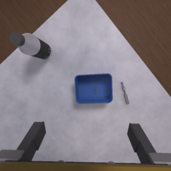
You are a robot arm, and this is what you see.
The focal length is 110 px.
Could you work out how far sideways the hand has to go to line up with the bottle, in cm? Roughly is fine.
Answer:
left 15
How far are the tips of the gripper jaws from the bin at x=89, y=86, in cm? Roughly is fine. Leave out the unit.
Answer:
28
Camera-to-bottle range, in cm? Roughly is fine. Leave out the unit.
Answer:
29
